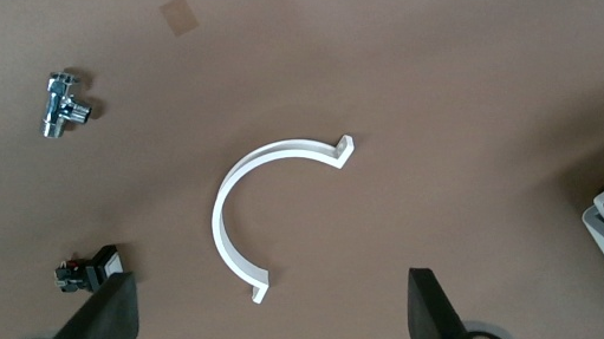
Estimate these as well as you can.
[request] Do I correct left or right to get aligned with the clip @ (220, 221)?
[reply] Left.
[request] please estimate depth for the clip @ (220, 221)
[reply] Roughly 456 millimeters.
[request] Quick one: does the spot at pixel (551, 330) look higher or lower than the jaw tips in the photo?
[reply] Lower.
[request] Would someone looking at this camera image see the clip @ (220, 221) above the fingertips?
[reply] Yes.
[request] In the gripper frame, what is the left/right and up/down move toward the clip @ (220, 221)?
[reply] Left by 73 millimeters and down by 79 millimeters.
